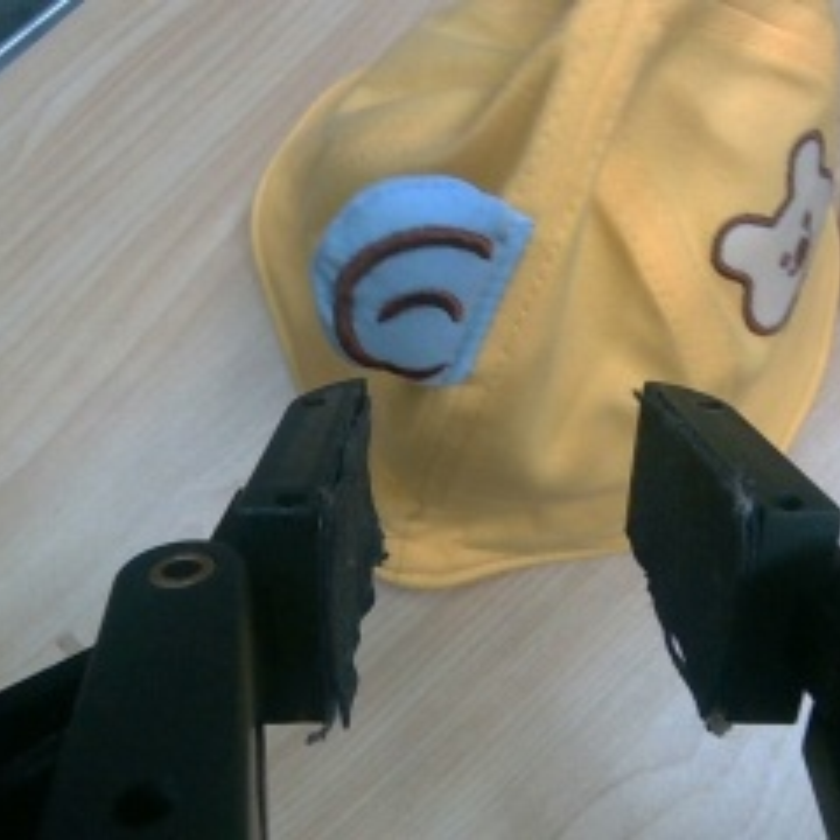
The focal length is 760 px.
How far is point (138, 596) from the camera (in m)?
0.068
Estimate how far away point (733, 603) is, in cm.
7.7
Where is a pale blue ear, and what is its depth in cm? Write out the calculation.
Location: (418, 278)
Opposite edges: (323, 231), (495, 310)
Apparent size = √((495 − 323)² + (310 − 231)²) = 189 px
Physical size ≈ 3.7 cm
Depth = focal length × physical size ÷ apparent size = 760 × 3.7 ÷ 189 = 14.9 cm
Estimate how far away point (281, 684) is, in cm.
7.9
